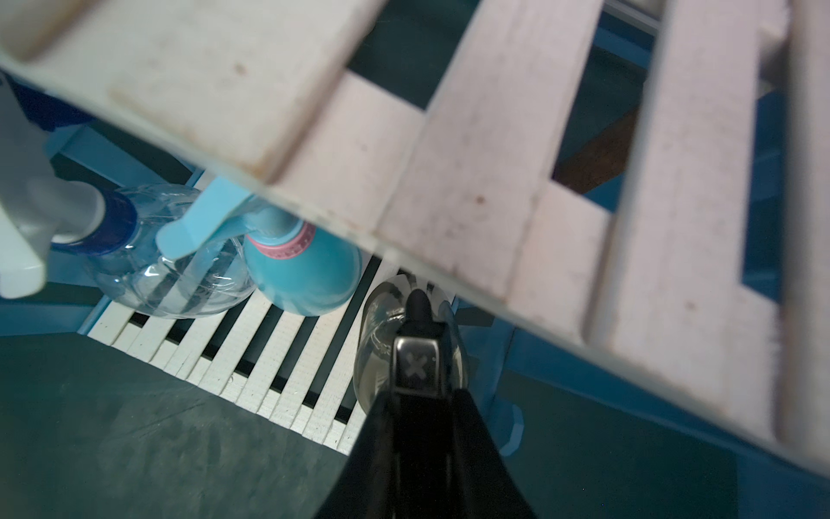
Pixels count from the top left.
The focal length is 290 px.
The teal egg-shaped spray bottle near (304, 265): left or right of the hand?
Left.
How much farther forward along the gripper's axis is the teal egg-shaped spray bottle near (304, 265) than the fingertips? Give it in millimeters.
80 millimeters.
